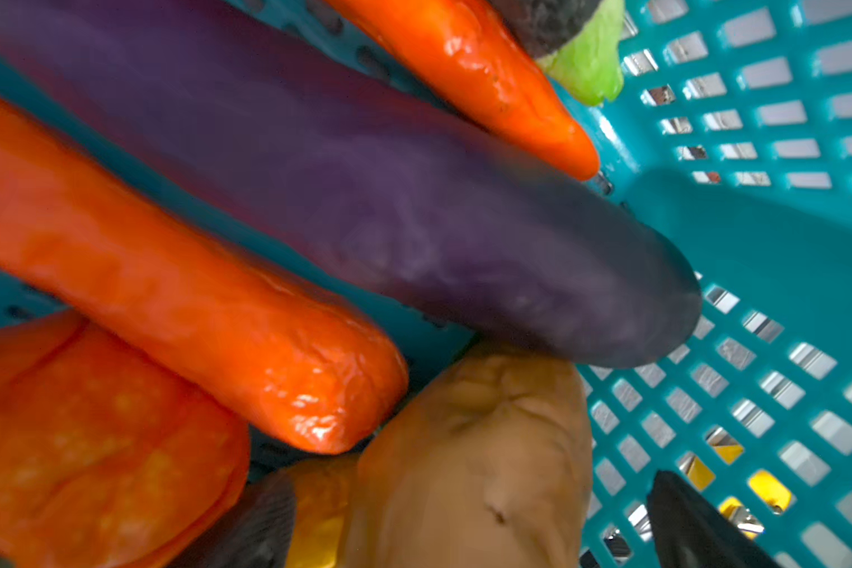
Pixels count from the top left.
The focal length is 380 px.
The gap from the gripper tips to the brown potato at (469, 496) is around 24 millimetres.
Straight-line range from the fingertips to the purple eggplant at (393, 205): 69 millimetres.
